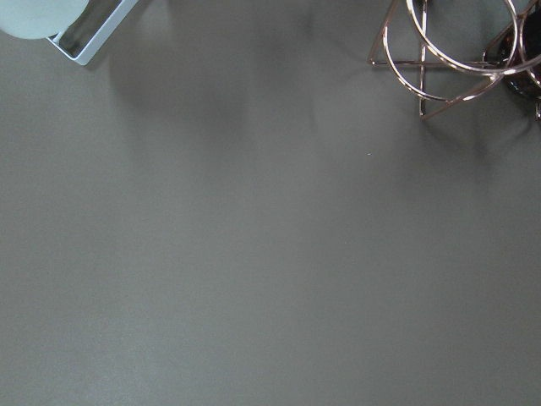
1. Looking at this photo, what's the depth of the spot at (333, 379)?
Approx. 33.1 centimetres.
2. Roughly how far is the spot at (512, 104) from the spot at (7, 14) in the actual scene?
Approx. 36.4 centimetres.
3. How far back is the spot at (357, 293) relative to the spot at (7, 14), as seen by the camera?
Approx. 9.3 centimetres.
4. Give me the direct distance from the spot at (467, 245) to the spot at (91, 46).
Approx. 35.2 centimetres.
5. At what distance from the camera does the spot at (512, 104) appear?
Approx. 31.4 centimetres.
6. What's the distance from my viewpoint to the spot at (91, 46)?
Approx. 32.9 centimetres.
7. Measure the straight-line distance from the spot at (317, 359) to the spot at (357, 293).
Approx. 6.6 centimetres.
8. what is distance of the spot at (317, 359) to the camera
Approx. 33.2 centimetres.
